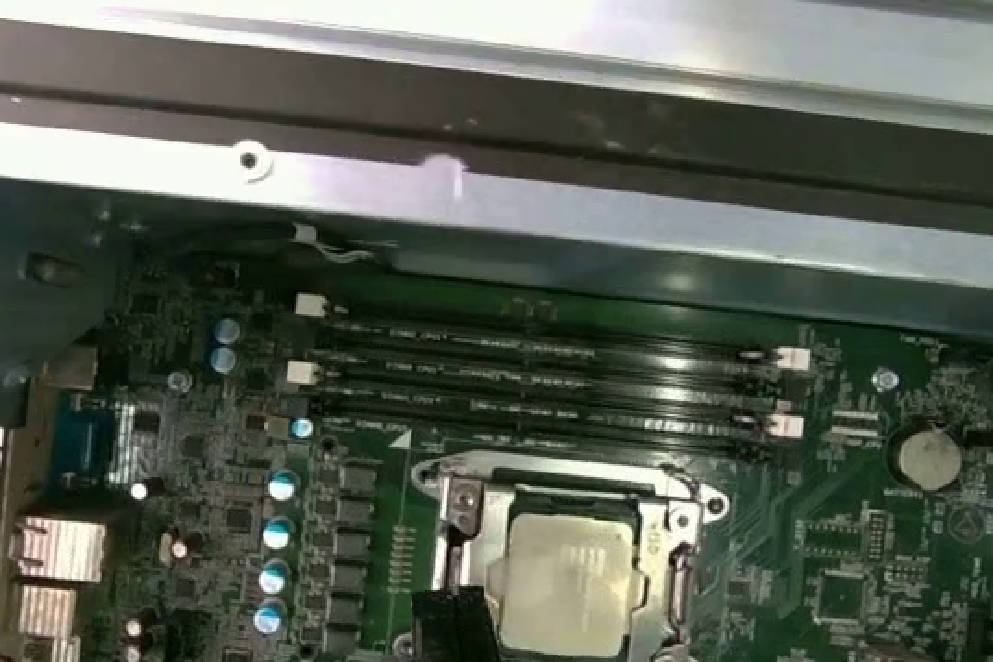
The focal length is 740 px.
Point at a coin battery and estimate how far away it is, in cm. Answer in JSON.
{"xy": [925, 453], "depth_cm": 23.2}
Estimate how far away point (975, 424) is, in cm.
23.9
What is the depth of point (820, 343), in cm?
23.8
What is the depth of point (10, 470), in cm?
19.9
